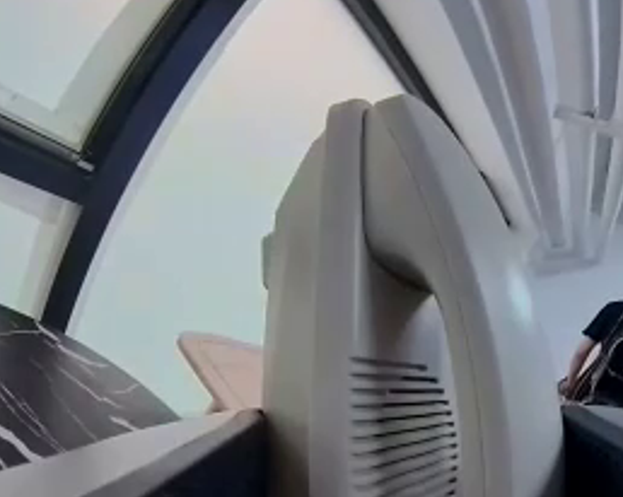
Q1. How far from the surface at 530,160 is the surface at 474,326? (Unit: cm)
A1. 202.3 cm.

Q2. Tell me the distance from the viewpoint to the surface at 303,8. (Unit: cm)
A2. 99.8 cm.

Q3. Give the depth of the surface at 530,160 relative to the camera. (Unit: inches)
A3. 66.5 in.

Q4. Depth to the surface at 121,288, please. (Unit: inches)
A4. 42.3 in.

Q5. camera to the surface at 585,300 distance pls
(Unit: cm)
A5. 272.5 cm.

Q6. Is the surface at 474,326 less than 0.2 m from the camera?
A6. Yes.

